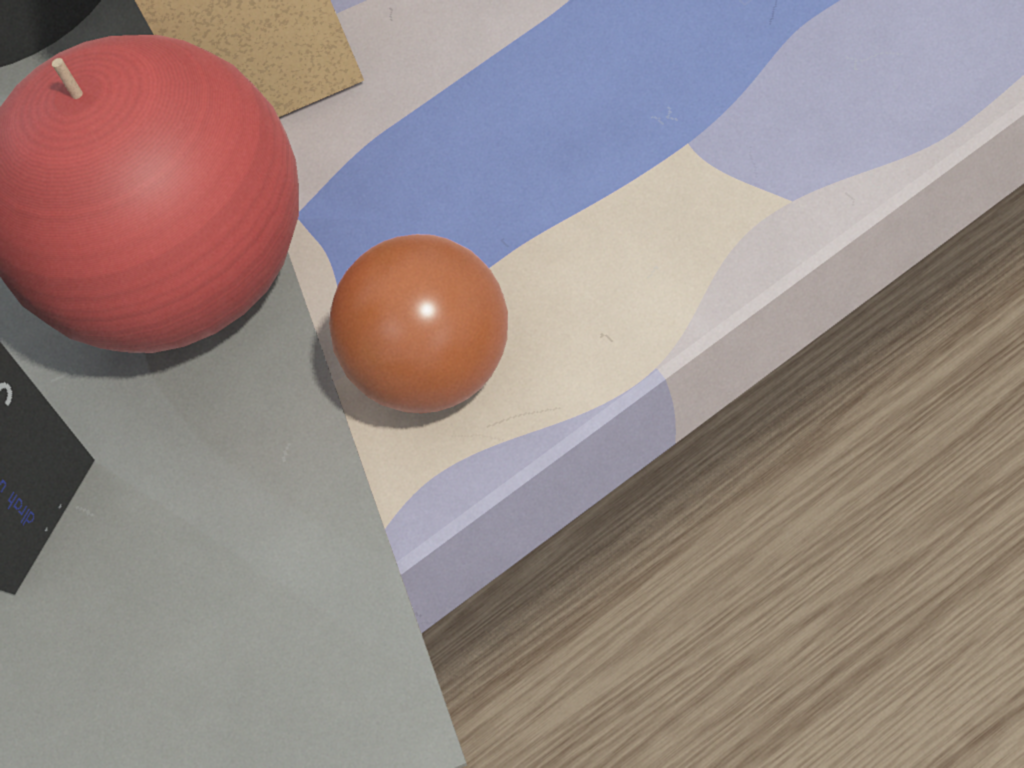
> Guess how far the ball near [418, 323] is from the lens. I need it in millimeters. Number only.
389
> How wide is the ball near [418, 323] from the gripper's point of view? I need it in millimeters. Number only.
39
